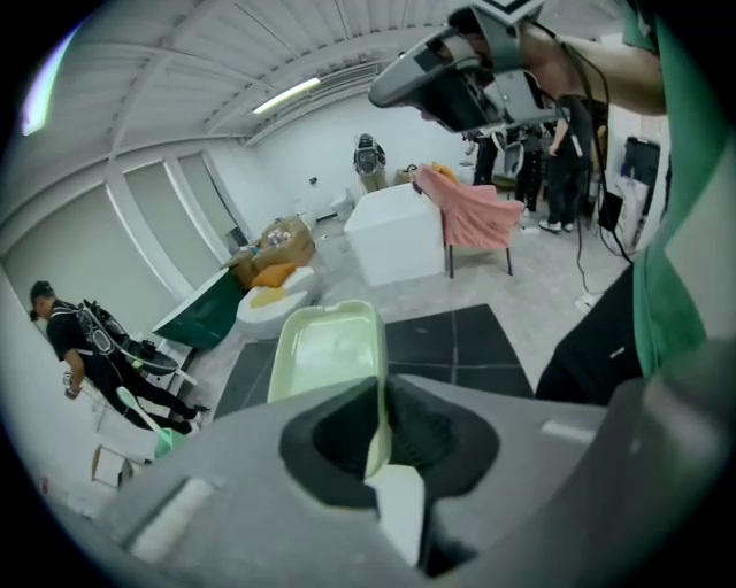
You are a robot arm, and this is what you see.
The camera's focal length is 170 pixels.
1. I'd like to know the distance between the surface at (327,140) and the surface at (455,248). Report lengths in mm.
About 3750 mm.
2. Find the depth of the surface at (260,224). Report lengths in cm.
About 323.2 cm.
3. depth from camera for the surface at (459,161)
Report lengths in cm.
About 324.9 cm.
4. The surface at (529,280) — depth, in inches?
About 44.6 in.
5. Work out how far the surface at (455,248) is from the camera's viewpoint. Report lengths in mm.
About 1723 mm.
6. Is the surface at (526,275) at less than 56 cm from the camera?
No.
